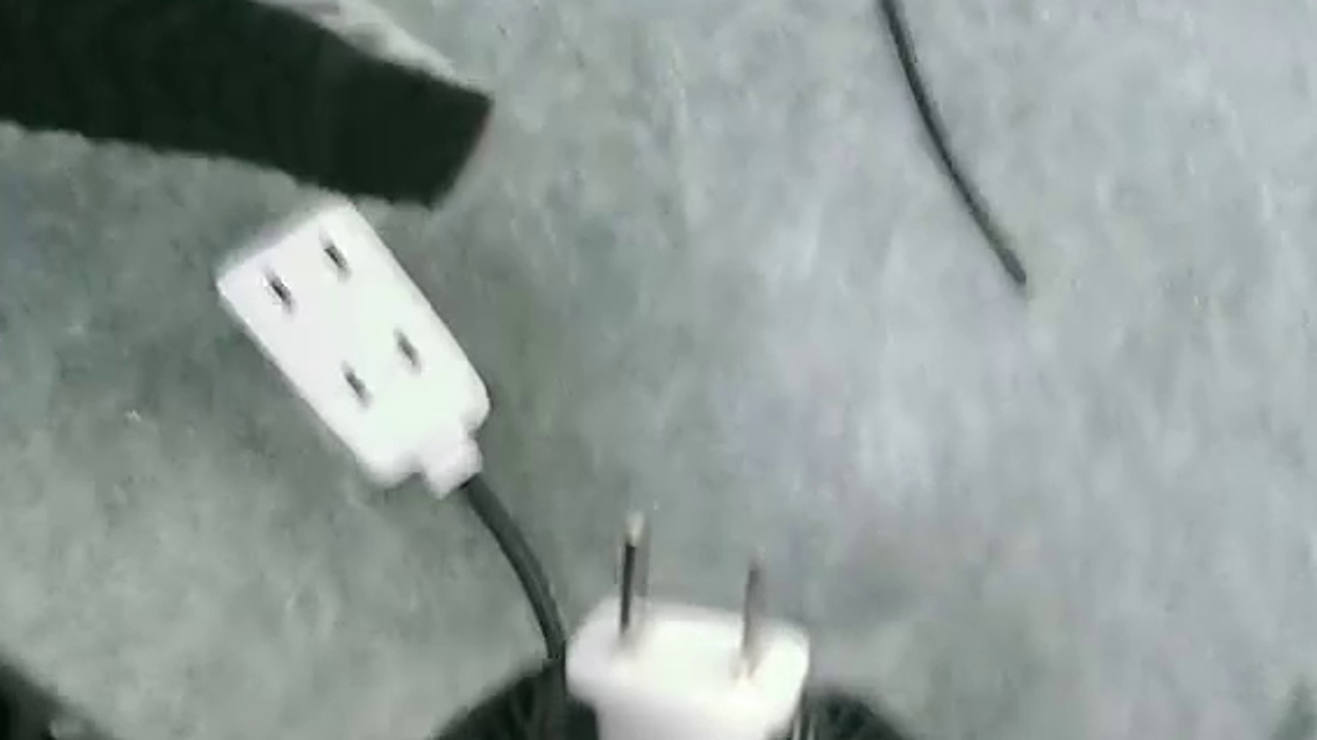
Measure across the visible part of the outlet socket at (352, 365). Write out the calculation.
Real size ≈ 3.0 cm
Edges: (306, 402), (428, 306)
Size in the image = √((428 - 306)² + (402 - 306)²) = 155 px
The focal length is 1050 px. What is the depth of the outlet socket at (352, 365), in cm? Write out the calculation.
Distance = focal length × real size / size in the image = 1050 × 3.0 / 155 = 20.3 cm
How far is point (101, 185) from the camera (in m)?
0.206
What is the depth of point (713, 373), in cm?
24.6
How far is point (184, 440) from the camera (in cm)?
21.1
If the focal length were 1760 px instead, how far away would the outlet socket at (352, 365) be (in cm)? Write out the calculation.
Distance = focal length × real size / size in the image = 1760 × 3.0 / 155 = 34.1 cm
